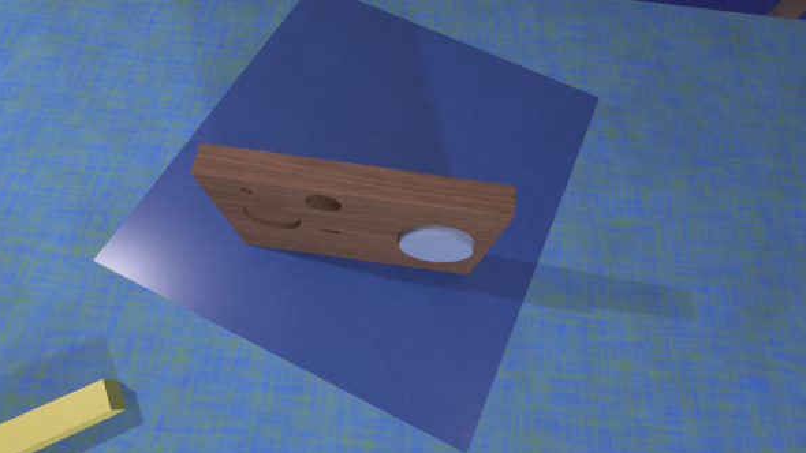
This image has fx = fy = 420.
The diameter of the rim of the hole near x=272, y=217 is 41 mm.
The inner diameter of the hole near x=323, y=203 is 24 mm.
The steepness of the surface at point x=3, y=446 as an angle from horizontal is 0°.
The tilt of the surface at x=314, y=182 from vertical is 88°.
